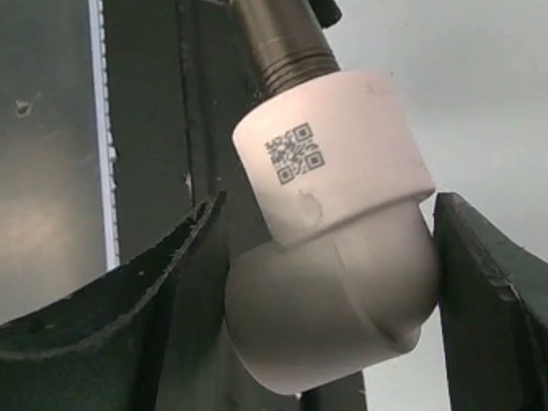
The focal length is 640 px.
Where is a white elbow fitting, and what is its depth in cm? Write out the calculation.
Pixel: (328, 300)
Edges: (331, 74), (331, 380)
Apparent span = 380 - 74 = 306 px
Physical span ~ 6.3 cm
Distance = focal length * physical span / apparent span = 640 * 6.3 / 306 = 13.2 cm
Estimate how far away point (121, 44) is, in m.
0.46
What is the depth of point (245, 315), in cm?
12.9
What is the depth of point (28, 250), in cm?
45.4
